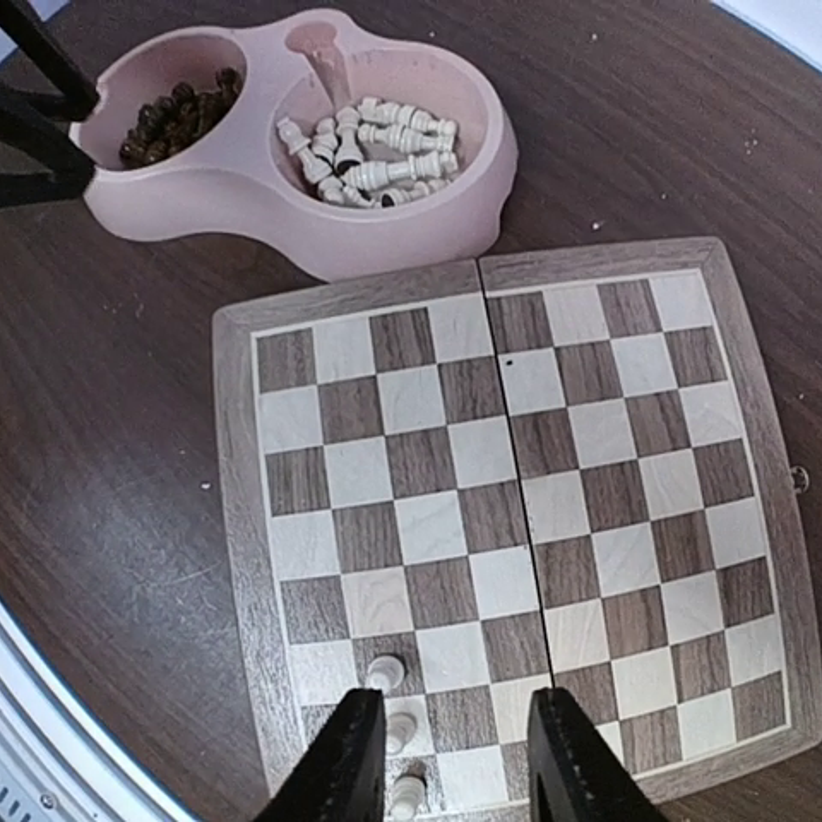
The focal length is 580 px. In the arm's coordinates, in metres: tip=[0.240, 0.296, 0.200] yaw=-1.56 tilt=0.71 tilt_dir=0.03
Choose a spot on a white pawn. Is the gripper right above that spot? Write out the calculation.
White pawn: pixel (314, 170)
Going straight down, the gripper lands at: (463, 632)
Offset right in the image ≈ -0.078 m
Offset up in the image ≈ 0.244 m
Image right, in the arm's axes = (cos(yaw), sin(yaw)) = (cos(-1.56), sin(-1.56)) = (0.011, -1.000)
Image up, in the arm's axes = (-sin(yaw), cos(yaw)) = (1.000, 0.011)
Move = offset right * image right + offset up * image up = -0.078 * (0.011, -1.000) + 0.244 * (1.000, 0.011) = (0.243, 0.081) m
Goal = tip + move = (0.240, 0.296) + (0.243, 0.081) = (0.483, 0.377) m
Length of the move = sqrt(0.243^2 + 0.081^2) = 0.256 m
Lined up (within 0.02 m)? 0.256 >= 0.02, so no
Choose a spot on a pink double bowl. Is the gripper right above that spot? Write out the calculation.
Pink double bowl: pixel (310, 64)
Going straight down, the gripper lands at: (463, 632)
Offset right in the image ≈ -0.087 m
Offset up in the image ≈ 0.319 m
Image right, in the arm's axes = (cos(yaw), sin(yaw)) = (cos(-1.56), sin(-1.56)) = (0.011, -1.000)
Image up, in the arm's axes = (-sin(yaw), cos(yaw)) = (1.000, 0.011)
Move = offset right * image right + offset up * image up = -0.087 * (0.011, -1.000) + 0.319 * (1.000, 0.011) = (0.318, 0.091) m
Goal = tip + move = (0.240, 0.296) + (0.318, 0.091) = (0.558, 0.387) m
Length of the move = sqrt(0.318^2 + 0.091^2) = 0.331 m
Lined up (within 0.02 m)? 0.331 >= 0.02, so no
